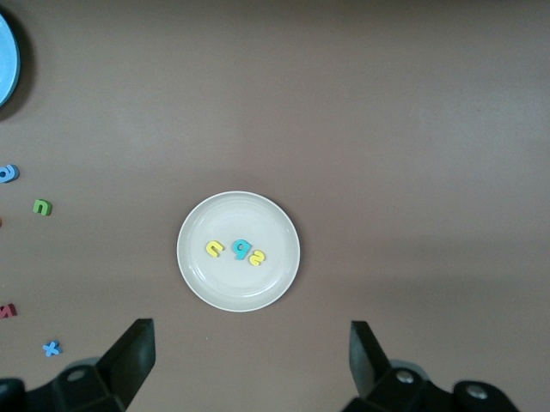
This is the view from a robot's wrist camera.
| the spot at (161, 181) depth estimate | 552 millimeters |
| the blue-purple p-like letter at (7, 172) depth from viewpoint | 553 millimeters |
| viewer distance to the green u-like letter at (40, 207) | 559 millimeters |
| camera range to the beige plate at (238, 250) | 549 millimeters |
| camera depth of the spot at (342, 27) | 516 millimeters |
